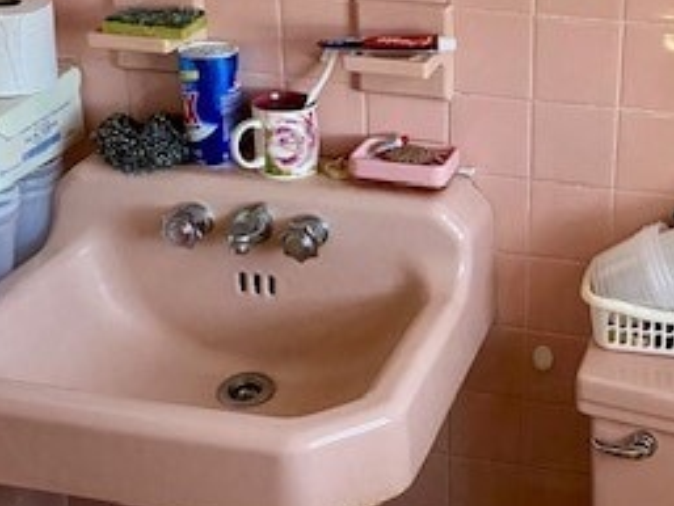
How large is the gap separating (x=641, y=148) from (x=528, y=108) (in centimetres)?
14

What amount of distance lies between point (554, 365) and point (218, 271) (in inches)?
17.5

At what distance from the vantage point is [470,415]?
1.76 metres

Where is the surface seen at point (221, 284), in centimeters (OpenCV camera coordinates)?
(-14, 4, 162)

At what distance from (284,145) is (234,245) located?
14 cm

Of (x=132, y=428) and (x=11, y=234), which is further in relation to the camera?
(x=11, y=234)

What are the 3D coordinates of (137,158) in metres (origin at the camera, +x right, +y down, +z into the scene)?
(-0.24, -0.12, 1.62)

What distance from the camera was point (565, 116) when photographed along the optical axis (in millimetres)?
1515

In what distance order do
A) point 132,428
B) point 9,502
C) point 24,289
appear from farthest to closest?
point 9,502, point 24,289, point 132,428

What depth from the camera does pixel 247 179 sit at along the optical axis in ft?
5.23

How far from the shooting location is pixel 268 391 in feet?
5.16

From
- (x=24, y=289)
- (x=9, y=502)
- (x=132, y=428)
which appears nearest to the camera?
(x=132, y=428)

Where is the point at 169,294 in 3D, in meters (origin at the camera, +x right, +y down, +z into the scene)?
(-0.20, 0.05, 1.65)

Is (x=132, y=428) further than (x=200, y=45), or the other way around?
(x=200, y=45)

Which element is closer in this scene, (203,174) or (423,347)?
(423,347)

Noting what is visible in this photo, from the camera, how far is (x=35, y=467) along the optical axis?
132cm

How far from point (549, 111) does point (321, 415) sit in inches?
19.5

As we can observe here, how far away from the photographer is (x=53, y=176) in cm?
171

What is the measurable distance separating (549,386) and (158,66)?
0.65 metres

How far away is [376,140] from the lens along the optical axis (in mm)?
1601

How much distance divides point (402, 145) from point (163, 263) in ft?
1.07

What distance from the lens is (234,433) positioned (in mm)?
1232

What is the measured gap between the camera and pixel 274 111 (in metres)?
1.56
